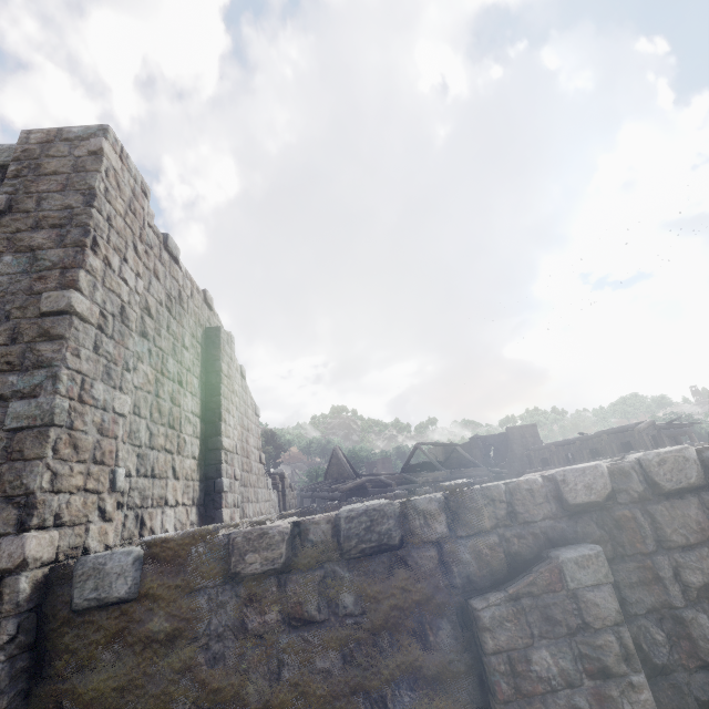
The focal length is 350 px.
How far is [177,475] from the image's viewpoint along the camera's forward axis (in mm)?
6969

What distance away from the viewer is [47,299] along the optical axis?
4.18 meters

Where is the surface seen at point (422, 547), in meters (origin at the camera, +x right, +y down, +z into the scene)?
(0.69, 1.97, 3.61)

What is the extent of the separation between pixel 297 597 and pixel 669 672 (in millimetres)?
3522

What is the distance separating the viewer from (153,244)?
7184 mm

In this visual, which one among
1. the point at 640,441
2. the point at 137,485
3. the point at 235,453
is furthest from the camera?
the point at 640,441

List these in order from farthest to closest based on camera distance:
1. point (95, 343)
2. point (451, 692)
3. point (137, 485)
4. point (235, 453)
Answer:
point (235, 453) > point (137, 485) > point (95, 343) > point (451, 692)

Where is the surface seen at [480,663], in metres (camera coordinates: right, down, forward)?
(1.15, 2.83, 3.25)

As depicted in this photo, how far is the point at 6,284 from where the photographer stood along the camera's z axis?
4320 millimetres

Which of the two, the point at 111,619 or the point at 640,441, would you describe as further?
the point at 640,441

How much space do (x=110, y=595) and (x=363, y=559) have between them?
2431 mm

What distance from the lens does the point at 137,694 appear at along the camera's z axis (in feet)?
10.3

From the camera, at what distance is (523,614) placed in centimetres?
316

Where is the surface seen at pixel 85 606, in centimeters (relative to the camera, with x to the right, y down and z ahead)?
(-252, 237, 333)

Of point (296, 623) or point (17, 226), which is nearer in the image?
point (296, 623)

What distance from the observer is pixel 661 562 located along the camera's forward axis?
11.9 feet

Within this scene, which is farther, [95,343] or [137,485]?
[137,485]

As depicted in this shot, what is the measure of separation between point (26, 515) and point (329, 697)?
3.28m

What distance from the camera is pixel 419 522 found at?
3.71m

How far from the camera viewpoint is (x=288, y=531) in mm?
3605

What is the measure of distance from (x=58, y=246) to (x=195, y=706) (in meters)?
5.28

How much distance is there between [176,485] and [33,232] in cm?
477

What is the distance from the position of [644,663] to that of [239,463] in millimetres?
10166
